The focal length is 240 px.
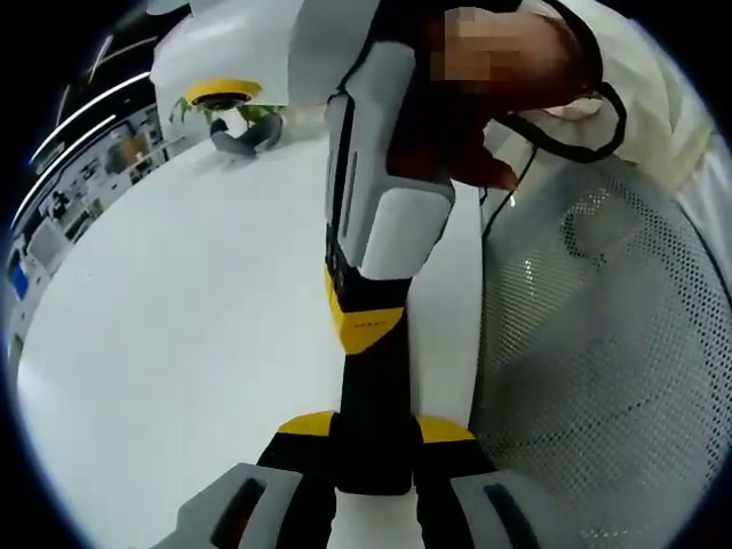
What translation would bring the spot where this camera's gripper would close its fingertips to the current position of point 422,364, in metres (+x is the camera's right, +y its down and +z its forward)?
(0.031, -0.005, 0.022)

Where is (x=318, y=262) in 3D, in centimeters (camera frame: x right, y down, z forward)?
(-5.1, -2.6, 20.3)

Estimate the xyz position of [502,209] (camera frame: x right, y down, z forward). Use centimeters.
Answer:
(13.1, -8.7, 22.0)

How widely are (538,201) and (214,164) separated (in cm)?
63.2

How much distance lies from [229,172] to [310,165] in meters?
0.181

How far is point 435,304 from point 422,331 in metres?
0.025

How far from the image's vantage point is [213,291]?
0.179m

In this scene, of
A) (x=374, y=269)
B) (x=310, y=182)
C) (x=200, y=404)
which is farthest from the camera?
(x=310, y=182)

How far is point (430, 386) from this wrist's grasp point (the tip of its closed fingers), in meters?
0.037

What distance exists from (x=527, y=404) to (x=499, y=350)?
4.7cm

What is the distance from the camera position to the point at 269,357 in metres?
0.145

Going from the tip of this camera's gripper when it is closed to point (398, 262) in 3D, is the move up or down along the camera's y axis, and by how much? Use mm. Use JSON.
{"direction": "up", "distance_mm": 59}

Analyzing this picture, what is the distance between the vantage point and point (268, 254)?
0.210 metres

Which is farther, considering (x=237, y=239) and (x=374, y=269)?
(x=237, y=239)

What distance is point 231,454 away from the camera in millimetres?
100

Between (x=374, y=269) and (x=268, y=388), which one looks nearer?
(x=374, y=269)

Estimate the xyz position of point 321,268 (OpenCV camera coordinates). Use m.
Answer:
(-0.047, -0.020, 0.199)

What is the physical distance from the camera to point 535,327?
0.134 meters

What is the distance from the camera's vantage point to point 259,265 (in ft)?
0.655

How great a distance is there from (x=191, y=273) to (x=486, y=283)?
286 millimetres

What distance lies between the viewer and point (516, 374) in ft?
0.428

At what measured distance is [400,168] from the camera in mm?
51

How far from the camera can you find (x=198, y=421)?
0.109 meters

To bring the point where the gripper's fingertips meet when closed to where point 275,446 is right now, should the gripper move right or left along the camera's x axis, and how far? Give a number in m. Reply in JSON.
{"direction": "left", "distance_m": 0.035}

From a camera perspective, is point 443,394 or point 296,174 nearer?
point 443,394

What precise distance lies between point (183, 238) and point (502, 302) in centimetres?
36.1

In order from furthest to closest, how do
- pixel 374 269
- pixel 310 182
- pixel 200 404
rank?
pixel 310 182
pixel 200 404
pixel 374 269
